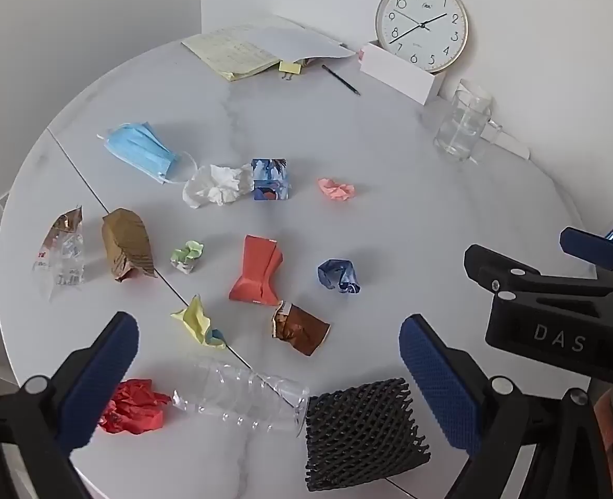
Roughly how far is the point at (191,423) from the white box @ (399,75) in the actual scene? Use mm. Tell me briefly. I get 788 mm.
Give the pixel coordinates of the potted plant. I don't see the potted plant anywhere in the frame.
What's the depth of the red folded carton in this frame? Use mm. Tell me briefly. 361 mm or so.
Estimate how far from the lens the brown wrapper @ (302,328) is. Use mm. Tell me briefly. Depth: 338 mm.
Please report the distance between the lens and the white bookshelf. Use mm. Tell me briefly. I don't see any white bookshelf in this image.
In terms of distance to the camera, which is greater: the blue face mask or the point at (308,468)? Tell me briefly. The blue face mask sits farther back.
